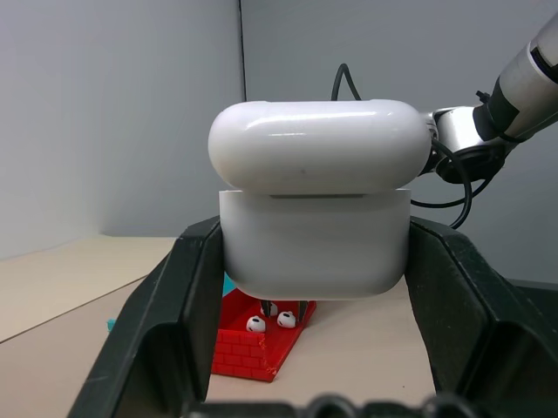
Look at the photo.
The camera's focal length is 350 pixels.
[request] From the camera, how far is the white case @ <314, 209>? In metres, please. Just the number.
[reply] 0.084
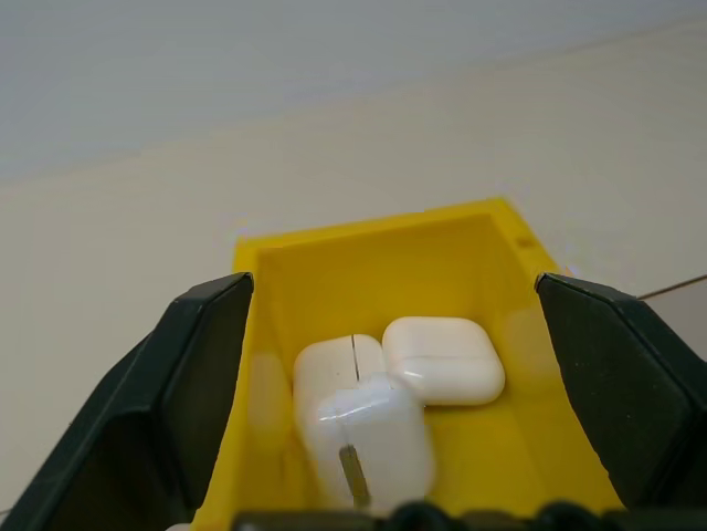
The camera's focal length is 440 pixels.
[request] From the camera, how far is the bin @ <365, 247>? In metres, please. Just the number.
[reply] 0.173
